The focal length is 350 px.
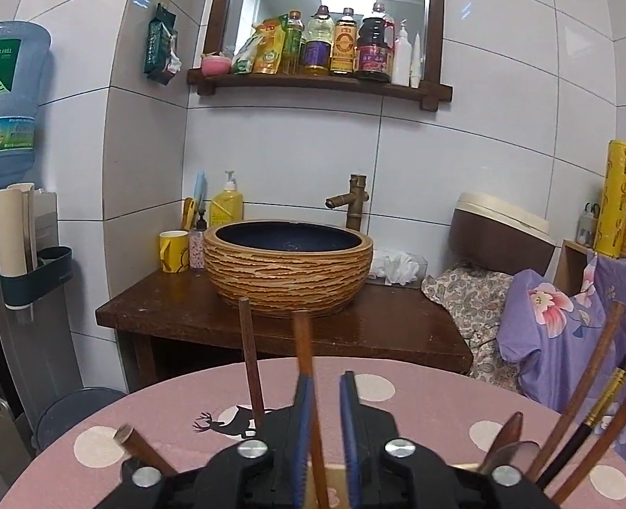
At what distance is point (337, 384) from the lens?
473 mm

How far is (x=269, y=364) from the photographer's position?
0.513 m

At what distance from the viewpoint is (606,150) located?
2.809ft

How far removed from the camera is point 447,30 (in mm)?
840

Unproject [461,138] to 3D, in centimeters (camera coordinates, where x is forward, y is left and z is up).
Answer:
(92.3, -43.7, 35.8)

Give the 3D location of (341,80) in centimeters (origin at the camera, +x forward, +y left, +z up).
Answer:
(83.0, -7.1, 46.5)

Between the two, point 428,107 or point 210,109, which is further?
point 210,109

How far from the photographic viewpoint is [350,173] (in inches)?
38.61

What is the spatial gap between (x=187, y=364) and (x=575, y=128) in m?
1.393

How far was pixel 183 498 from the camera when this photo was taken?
0.057m

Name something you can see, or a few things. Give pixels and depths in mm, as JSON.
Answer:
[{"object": "black gold-tipped chopstick", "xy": [596, 414], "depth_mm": 105}, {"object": "leaning handles", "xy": [584, 377], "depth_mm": 119}]

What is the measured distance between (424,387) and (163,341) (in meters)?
0.557

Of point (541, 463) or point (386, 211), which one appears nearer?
point (541, 463)

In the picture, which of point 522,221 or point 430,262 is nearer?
point 522,221

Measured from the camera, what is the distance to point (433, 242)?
100.5 cm

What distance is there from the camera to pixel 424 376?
501 mm

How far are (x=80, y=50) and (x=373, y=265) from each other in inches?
38.16

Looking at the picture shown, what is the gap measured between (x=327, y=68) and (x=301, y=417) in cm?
93.0
